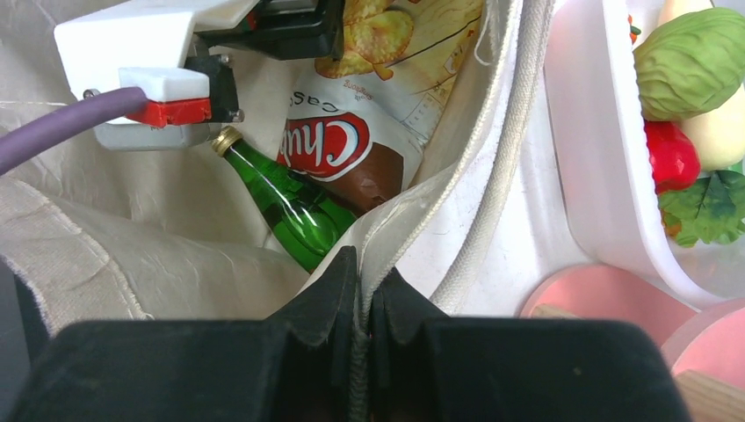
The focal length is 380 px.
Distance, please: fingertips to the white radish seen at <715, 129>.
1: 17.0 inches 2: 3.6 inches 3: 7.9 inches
1

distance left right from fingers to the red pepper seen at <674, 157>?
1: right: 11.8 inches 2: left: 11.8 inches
1

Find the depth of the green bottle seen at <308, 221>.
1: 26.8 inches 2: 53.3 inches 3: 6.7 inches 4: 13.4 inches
4

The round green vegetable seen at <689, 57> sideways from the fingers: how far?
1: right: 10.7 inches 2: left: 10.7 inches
1

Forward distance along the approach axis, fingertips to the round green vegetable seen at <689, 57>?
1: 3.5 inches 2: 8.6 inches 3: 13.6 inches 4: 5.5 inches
2

